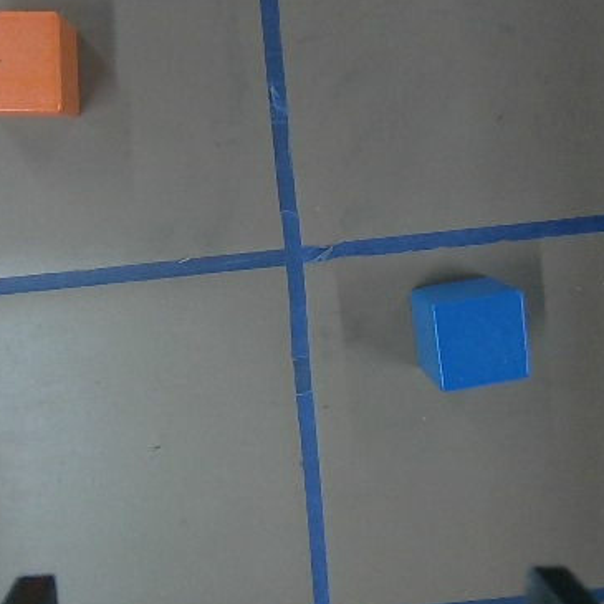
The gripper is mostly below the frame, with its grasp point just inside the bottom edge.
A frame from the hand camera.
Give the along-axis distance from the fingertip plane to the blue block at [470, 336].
Approx. 25.3 centimetres.
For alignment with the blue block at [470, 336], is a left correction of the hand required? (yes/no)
No.
